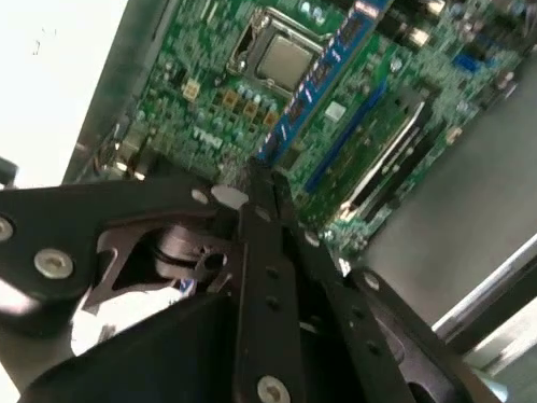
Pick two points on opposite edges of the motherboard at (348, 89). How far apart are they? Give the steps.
Physical span ≈ 24.9 cm
Endpoints: (166, 27), (464, 129)
Apparent span = √((464 − 166)² + (129 − 27)²) = 315 px
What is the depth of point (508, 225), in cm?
25.4
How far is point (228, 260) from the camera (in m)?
0.108
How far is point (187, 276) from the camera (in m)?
0.117
